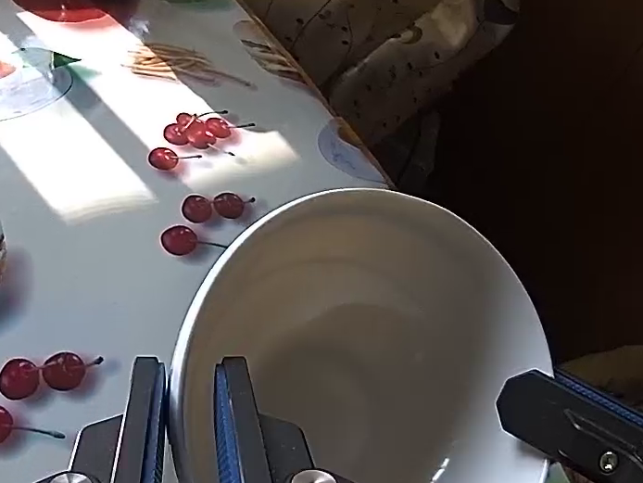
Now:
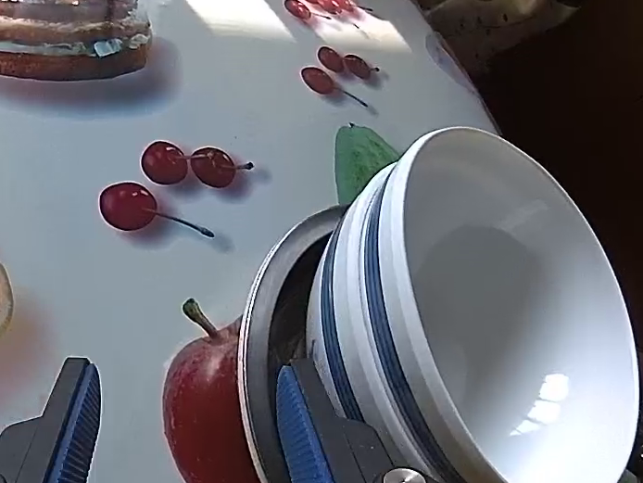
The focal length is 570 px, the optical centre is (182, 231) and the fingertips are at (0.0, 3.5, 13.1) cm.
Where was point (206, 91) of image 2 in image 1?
[59, 293]
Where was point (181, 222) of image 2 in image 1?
[34, 430]
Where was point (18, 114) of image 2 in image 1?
out of view
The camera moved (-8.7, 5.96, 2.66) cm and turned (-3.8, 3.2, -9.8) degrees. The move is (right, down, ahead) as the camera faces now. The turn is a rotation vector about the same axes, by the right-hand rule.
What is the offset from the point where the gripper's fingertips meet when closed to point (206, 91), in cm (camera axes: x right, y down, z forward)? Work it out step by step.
In image 1: (59, 293)
Lens distortion: small
Without the rotation = (59, 293) rotated by (3.8, -3.2, 9.8) degrees = (20, 231)
Parallax in x = 20 − 206 = -186 px
Pixels from centre = 20 − 182 = -162 px
Depth = (focal length × move right − pixels from centre × move ahead) ÷ parallax = (570 × (-8.7) − (-162) × 2.66) ÷ (-186) = (-4959 − (-430.92)) ÷ (-186) = -4528.08 ÷ (-186) = 24.3 cm
Right of the camera = (x − centre x) × depth ÷ focal length = (206 − 182) × 24.3 ÷ 570 = 1.0 cm
Down from the camera = (y − centre y) × depth ÷ focal length = (91 − 231) × 24.3 ÷ 570 = -6.0 cm
Offset = (right, down, depth) − fingertips = (1.0, -6.0, 24.3) − (0.0, 3.5, 13.1) = (1.0, -9.5, 11.2) cm
If I closed now, would that point be between the fingertips? no
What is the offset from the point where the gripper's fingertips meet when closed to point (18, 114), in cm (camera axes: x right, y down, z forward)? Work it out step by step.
In image 1: out of view, so can't triangulate
Depth ≈ 18.9 cm
Right of the camera ≈ -5.7 cm
Down from the camera ≈ -4.0 cm
Offset = (right, down, depth) − fingertips = (-5.7, -4.0, 18.9) − (0.0, 3.5, 13.1) = (-5.7, -7.5, 5.8) cm
If I closed now, would that point be between the fingertips? no
